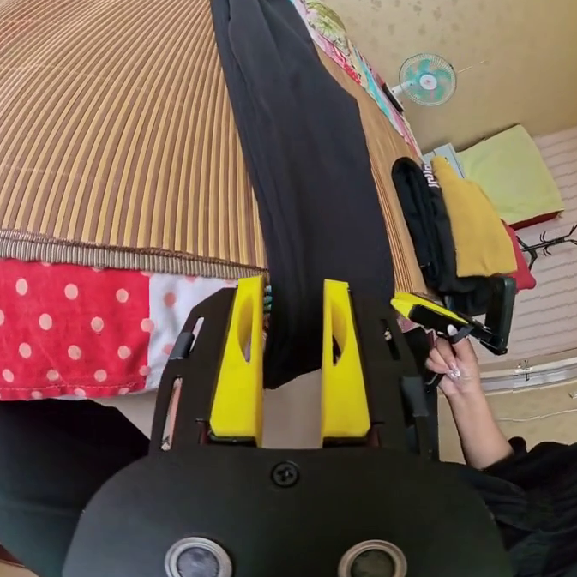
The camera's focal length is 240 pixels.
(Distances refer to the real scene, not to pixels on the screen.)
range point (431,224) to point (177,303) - 673 mm
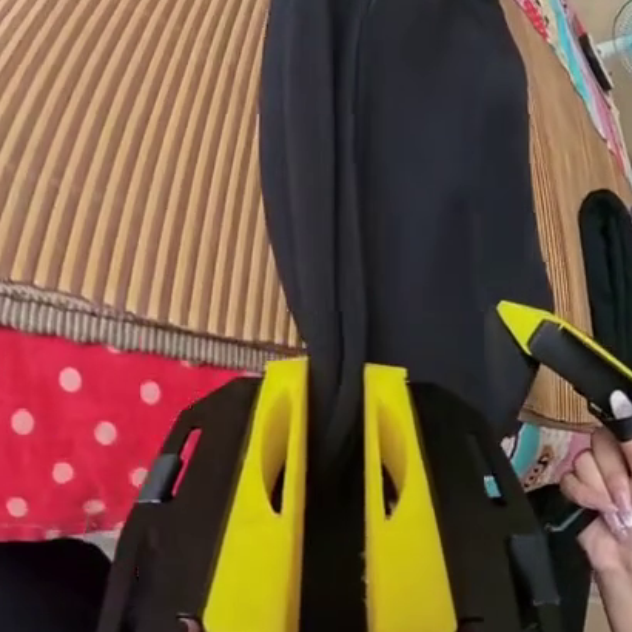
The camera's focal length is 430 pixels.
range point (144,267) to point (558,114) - 862 mm
